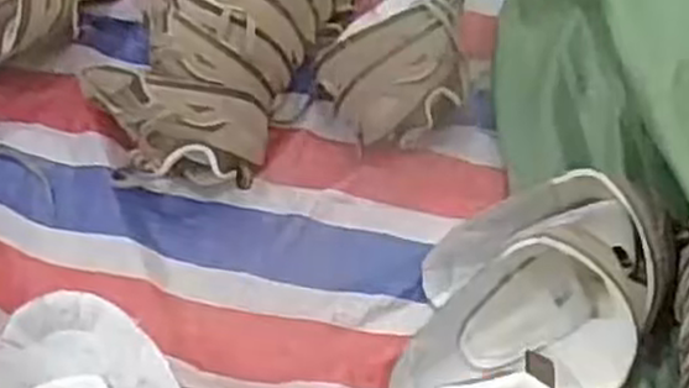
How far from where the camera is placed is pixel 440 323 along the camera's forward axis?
83.9 centimetres

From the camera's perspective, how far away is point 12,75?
1.178 meters

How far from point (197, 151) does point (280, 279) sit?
0.508 feet

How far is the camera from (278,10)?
40.11 inches

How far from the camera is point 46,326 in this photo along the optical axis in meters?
0.780

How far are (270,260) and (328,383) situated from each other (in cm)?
16.1

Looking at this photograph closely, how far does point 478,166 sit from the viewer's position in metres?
1.045

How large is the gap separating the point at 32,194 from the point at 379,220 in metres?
0.372

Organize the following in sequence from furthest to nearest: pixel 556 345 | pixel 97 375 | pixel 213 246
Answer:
pixel 213 246
pixel 556 345
pixel 97 375

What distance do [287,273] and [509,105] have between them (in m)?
0.312

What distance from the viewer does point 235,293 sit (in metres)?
0.936

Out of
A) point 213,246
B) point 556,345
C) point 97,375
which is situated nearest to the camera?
point 97,375

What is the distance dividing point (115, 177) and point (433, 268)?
0.359m

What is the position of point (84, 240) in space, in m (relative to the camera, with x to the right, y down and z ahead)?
(-0.265, 0.047, 0.966)

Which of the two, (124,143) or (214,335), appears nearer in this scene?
(214,335)

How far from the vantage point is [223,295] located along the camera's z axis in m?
0.935

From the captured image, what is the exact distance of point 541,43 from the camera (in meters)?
1.022

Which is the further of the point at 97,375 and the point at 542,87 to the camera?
the point at 542,87

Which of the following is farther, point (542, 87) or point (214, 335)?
point (542, 87)

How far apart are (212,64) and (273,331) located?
27.7 centimetres

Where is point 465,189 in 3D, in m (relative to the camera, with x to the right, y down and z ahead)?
(0.137, -0.005, 1.040)

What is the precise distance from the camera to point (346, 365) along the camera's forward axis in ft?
2.923

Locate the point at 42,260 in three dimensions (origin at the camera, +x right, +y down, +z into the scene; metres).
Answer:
(-0.304, 0.067, 0.957)
